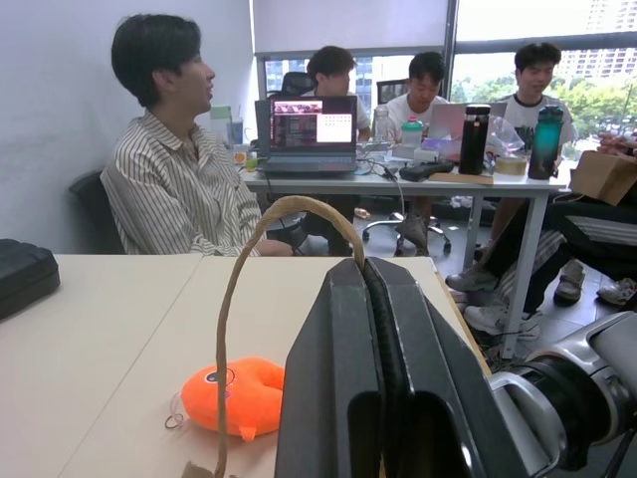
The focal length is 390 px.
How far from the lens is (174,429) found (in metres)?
0.379

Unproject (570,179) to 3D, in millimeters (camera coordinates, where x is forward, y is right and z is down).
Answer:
(1207, 784, -191)

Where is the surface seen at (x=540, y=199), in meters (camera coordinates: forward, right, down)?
(1.129, 0.645, -0.120)

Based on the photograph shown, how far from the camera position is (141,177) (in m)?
0.841

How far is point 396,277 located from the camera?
0.082 meters

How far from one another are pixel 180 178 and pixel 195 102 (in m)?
0.183

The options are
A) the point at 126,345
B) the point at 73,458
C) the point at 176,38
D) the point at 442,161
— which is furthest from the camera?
the point at 442,161

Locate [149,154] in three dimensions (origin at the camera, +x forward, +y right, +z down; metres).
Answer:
(0.856, -0.368, -0.189)

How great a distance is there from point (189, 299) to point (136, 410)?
0.226m

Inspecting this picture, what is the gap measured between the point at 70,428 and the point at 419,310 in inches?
17.66

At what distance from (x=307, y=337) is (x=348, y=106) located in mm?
1275

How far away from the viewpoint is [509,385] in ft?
0.865

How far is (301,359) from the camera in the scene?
0.235ft

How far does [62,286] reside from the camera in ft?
2.200

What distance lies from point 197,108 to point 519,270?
108.8 centimetres

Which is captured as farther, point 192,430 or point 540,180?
point 540,180

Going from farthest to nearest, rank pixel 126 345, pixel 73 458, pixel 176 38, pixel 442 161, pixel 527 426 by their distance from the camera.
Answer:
pixel 442 161, pixel 176 38, pixel 126 345, pixel 73 458, pixel 527 426

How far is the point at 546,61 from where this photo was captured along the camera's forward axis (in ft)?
4.885

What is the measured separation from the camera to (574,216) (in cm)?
119.2

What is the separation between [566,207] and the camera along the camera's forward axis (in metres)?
1.202

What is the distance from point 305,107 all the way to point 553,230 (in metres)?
0.900

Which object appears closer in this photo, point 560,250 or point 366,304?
point 366,304

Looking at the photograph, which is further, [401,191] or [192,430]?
[401,191]
